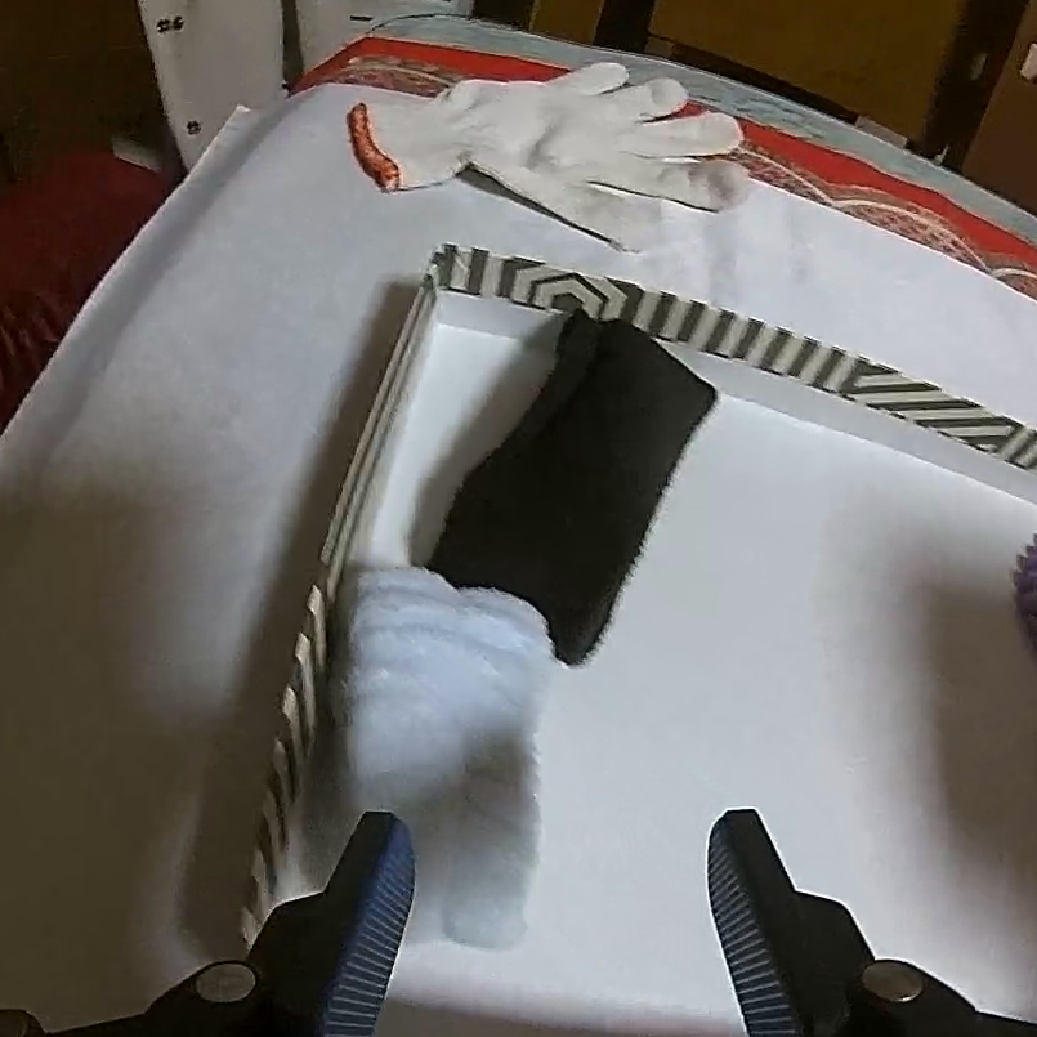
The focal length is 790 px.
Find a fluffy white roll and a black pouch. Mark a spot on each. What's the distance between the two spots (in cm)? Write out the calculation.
Fluffy white roll: at (442, 718), depth: about 16.7 cm
Black pouch: at (577, 486), depth: about 20.6 cm
Gap in the image plane: about 6.4 cm
Depth gap = 20.6 - 16.7 = 3.9 cm
Total distance = sqrt(gap in the image plane^2 + depth gap^2) = sqrt(6.4^2 + 3.9^2) = 7.5 cm
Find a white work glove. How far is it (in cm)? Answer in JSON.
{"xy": [590, 138], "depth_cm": 31.9}
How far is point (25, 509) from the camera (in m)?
0.20
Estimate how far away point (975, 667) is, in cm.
25.0
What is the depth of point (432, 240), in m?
0.28
